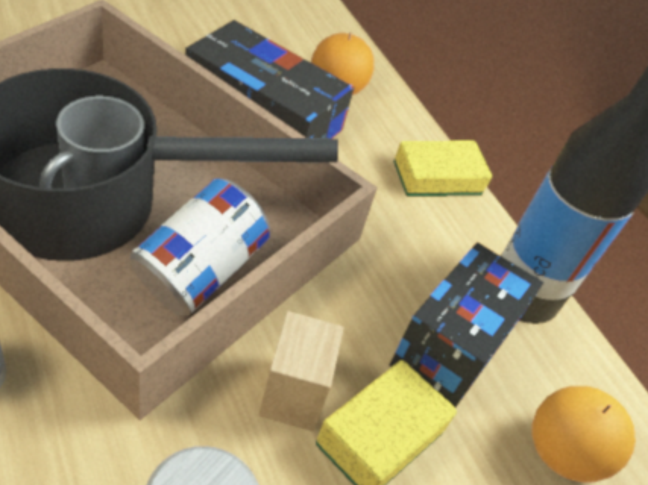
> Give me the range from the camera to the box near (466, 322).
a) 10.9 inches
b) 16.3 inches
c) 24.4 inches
c
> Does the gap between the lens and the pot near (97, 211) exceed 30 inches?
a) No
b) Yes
a
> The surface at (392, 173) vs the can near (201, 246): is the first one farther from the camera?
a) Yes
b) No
a
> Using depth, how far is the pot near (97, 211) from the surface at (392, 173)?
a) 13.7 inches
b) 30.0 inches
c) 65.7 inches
a
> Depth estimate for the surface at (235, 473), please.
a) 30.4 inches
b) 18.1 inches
b
